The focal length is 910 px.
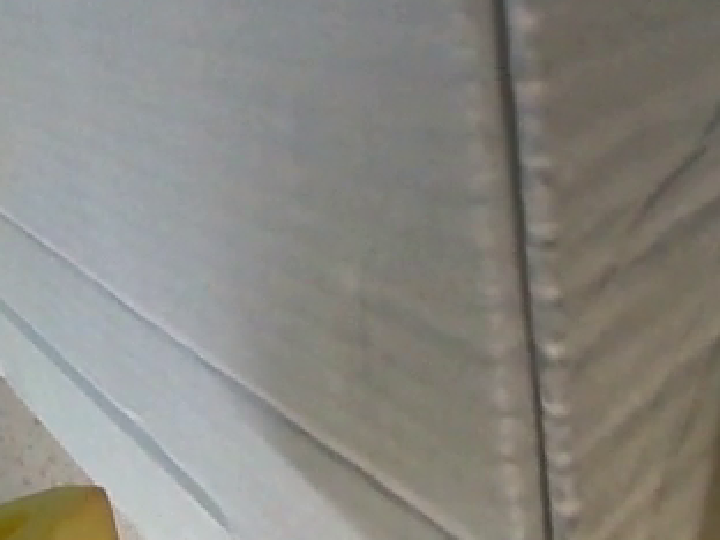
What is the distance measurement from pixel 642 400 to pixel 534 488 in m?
0.01

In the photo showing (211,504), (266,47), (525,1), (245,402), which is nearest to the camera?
(525,1)

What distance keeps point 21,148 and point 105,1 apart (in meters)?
0.06

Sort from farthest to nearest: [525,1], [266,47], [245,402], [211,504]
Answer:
[211,504] → [245,402] → [266,47] → [525,1]

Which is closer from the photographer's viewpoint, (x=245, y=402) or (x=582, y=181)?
(x=582, y=181)

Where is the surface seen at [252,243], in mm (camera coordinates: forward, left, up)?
(98, 11, 3)

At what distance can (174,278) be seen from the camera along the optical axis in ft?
0.40

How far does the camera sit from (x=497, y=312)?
6.9 centimetres

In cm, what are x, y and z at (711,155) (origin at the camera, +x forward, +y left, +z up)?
(7.5, -3.0, 1.0)

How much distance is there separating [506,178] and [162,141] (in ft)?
0.18

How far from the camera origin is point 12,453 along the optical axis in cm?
34.7

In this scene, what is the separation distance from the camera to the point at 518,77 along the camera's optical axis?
0.06 m

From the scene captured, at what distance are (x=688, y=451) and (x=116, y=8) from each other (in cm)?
7.8

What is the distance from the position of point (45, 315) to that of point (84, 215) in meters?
0.05

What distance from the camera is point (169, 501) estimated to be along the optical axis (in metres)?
0.16

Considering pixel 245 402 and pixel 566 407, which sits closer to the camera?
pixel 566 407

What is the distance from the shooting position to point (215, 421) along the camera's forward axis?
12.8 centimetres

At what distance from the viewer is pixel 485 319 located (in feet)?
0.23

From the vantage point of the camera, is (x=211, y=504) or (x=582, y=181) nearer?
(x=582, y=181)

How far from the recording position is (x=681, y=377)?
8.0cm

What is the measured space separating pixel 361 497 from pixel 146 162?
4.8 cm

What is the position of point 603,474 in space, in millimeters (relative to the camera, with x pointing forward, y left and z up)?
(76, -21, -17)

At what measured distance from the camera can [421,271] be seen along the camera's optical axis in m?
0.07
